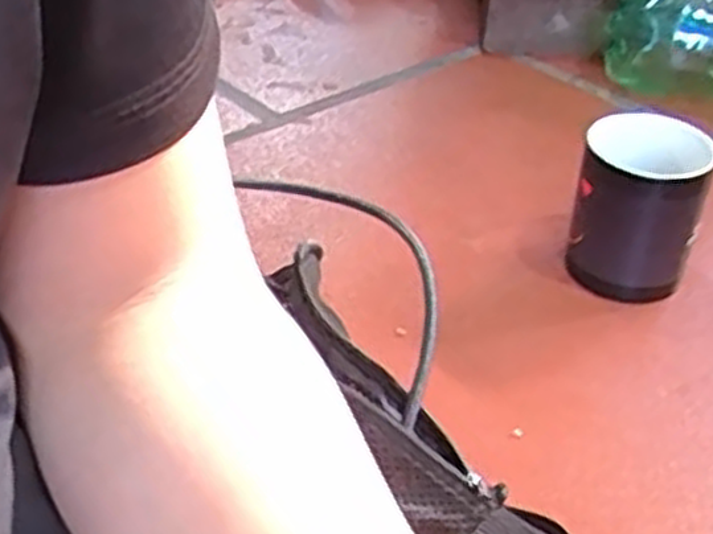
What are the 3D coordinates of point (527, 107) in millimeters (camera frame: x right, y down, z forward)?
(156, -146, 890)

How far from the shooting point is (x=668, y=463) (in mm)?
518

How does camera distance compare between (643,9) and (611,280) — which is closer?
(611,280)

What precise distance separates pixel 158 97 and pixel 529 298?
40.7 centimetres

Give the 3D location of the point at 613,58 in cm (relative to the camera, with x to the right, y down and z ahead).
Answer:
(24.3, -19.7, 91.9)

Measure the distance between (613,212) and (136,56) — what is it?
41.7cm

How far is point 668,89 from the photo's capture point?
0.884m

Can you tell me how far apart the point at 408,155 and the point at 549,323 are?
234 millimetres

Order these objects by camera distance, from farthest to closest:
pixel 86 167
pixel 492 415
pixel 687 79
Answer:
pixel 687 79 > pixel 492 415 > pixel 86 167

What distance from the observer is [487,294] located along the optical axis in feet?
2.052

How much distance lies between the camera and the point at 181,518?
227mm

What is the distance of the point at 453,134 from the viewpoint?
2.717ft

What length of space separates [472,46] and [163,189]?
73.4cm

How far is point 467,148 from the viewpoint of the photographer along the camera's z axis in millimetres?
810

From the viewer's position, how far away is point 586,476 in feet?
1.658

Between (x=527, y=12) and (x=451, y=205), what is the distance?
306mm

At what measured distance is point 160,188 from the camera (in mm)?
272

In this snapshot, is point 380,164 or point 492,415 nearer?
point 492,415

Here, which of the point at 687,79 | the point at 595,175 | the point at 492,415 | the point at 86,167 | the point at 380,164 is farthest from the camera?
the point at 687,79

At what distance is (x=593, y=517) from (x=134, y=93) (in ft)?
1.102

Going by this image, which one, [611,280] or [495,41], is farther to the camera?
[495,41]

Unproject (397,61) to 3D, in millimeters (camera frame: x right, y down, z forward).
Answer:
(39, -198, 937)

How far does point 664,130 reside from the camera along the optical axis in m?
0.621
